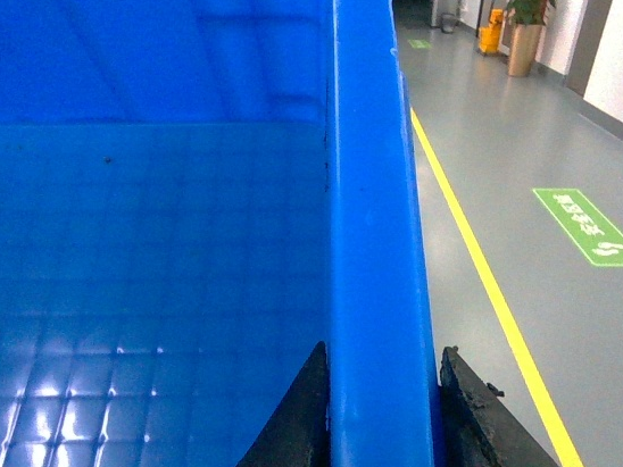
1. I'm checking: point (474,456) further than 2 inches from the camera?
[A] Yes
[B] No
[A] Yes
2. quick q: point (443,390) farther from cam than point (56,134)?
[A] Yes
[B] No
[B] No
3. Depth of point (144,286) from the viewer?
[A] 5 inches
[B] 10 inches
[B] 10 inches
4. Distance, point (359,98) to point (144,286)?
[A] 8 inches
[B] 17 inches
[A] 8 inches
